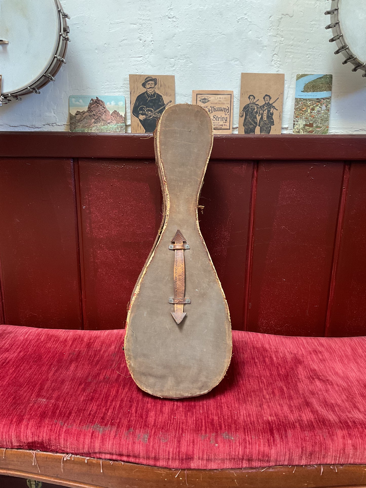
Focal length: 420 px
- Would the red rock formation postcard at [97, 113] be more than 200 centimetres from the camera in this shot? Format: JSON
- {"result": false}
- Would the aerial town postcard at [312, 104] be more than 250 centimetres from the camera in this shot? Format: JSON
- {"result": false}
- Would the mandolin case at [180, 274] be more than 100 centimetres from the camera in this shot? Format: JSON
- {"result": false}
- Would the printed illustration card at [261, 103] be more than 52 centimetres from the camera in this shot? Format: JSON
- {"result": true}
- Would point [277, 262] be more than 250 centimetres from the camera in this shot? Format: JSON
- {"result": false}
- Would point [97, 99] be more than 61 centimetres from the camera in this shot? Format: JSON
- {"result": true}
